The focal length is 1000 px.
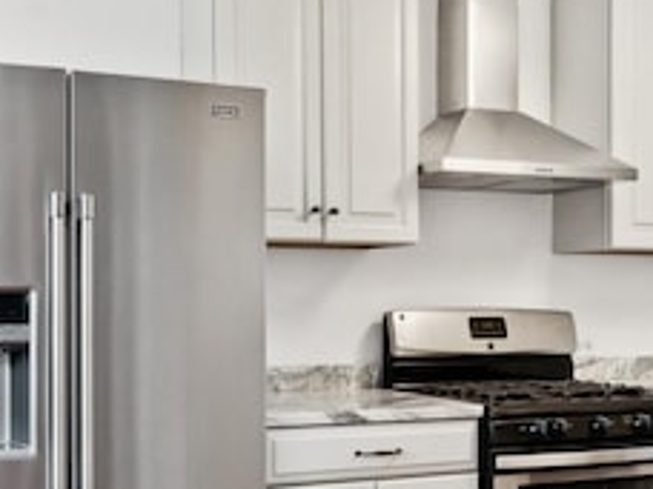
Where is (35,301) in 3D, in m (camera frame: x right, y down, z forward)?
(-0.69, 0.14, 2.32)

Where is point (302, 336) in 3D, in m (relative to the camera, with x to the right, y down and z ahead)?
(-0.09, 0.31, 3.40)

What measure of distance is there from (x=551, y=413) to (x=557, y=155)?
88 cm

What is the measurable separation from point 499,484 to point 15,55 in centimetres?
194

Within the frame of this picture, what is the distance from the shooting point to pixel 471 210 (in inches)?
147

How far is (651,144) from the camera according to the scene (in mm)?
3739

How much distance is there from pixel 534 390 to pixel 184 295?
1.37 meters

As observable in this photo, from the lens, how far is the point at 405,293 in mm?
3586

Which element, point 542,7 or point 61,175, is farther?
point 542,7

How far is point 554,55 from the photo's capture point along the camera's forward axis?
3.94 meters

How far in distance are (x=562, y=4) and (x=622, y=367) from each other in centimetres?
139

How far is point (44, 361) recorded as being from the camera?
230cm

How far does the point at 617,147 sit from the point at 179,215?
6.02 ft

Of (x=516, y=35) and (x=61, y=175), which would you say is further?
(x=516, y=35)

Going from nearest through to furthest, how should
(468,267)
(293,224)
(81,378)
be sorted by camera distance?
(81,378), (293,224), (468,267)

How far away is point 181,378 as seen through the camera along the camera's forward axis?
96.6 inches

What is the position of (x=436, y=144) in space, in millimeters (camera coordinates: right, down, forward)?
(354, -323, 3394)

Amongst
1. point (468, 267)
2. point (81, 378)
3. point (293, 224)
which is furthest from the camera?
point (468, 267)

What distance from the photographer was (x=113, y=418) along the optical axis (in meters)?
2.36

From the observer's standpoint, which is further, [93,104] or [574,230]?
[574,230]

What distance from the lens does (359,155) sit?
3.24 metres

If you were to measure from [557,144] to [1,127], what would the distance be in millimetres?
1931

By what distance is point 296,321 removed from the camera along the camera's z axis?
3.39 metres
